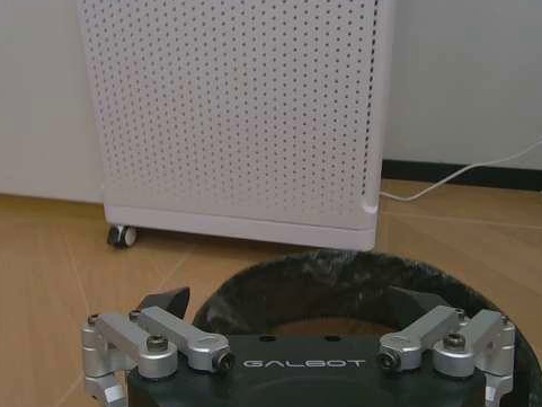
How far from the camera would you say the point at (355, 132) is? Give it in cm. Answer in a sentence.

The camera is separated from the point at (355, 132) by 73.2 centimeters.

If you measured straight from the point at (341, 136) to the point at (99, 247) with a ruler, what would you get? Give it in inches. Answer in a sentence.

The estimated distance from the point at (99, 247) to the point at (341, 136) is 22.7 inches.

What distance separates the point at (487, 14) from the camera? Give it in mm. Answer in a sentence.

The distance from the camera to the point at (487, 14) is 1068 millimeters.

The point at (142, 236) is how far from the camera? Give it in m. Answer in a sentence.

In this image, the depth of the point at (142, 236) is roughly 1.001 meters.

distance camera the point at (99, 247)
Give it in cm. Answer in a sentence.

From the lens, the point at (99, 247) is about 96.1 centimeters away.

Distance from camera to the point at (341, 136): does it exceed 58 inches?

nope

